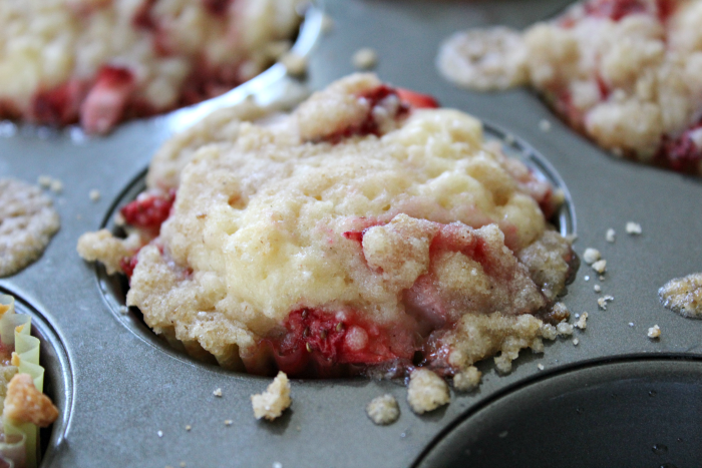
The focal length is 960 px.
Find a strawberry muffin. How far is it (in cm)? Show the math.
Pixel: (343, 239)
Edges: (86, 235), (568, 247)
Size in the image = √((568 − 86)² + (247 − 235)²) = 482 px
Real size ≈ 6.8 cm
Depth = focal length × real size / size in the image = 960 × 6.8 / 482 = 13.5 cm
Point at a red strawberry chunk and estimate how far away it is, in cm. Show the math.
Pixel: (106, 99)
Edges: (88, 132), (123, 68)
Size in the image = √((123 − 88)² + (132 − 68)²) = 73 px
Real size ≈ 1.3 cm
Depth = focal length × real size / size in the image = 960 × 1.3 / 73 = 17.1 cm
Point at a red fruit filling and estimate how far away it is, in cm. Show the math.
Pixel: (335, 345)
Edges: (261, 345), (413, 343)
Size in the image = √((413 − 261)² + (345 − 343)²) = 152 px
Real size ≈ 2.1 cm
Depth = focal length × real size / size in the image = 960 × 2.1 / 152 = 13.3 cm
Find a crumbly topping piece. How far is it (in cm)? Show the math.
Pixel: (484, 58)
Edges: (437, 57), (525, 59)
Size in the image = √((525 − 437)² + (59 − 57)²) = 88 px
Real size ≈ 1.7 cm
Depth = focal length × real size / size in the image = 960 × 1.7 / 88 = 18.5 cm
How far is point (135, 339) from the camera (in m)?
0.137
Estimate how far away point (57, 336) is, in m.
0.139
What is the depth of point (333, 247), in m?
0.131
